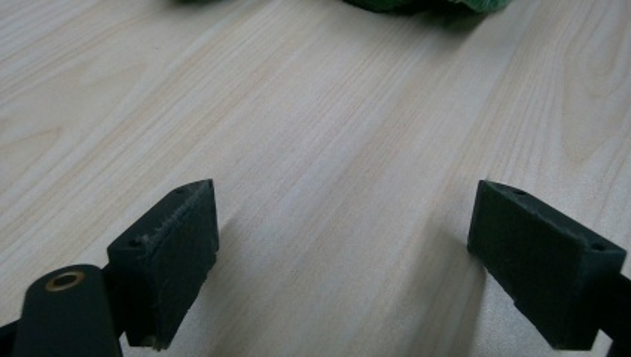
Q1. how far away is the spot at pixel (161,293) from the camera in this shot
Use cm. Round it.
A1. Its depth is about 6 centimetres.

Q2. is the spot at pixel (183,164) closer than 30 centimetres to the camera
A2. yep

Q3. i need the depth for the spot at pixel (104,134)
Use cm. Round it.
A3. 12 centimetres from the camera.

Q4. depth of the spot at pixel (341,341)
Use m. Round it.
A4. I'd estimate 0.09 metres.

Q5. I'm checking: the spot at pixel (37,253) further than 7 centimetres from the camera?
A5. yep

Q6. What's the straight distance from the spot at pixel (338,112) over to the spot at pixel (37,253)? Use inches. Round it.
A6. About 4 inches.

